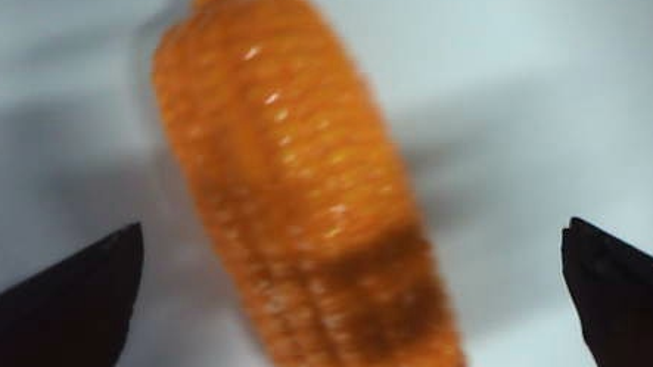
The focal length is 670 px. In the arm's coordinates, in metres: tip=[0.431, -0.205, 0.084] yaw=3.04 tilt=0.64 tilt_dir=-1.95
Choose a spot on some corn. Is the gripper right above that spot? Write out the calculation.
Corn: pixel (316, 224)
Spot straight below the gripper: (336, 249)
Offset right in the picture ≈ -0.006 m
Offset up in the picture ≈ 0.005 m
Picture right, in the arm's axes = (cos(yaw), sin(yaw)) = (cos(3.04), sin(3.04)) = (-0.995, 0.101)
Picture up, in the arm's axes = (-sin(yaw), cos(yaw)) = (-0.101, -0.995)
Move = offset right × picture right + offset up × picture up = -0.006 × (-0.995, 0.101) + 0.005 × (-0.101, -0.995) = (0.005, -0.006) m
Goal = tip + move = (0.431, -0.205) + (0.005, -0.006) = (0.436, -0.211) m
Distance to move = √(0.005² + (-0.006)²) = 0.008 m
Lined up (within 0.02 m)? 0.008 < 0.02, so yes
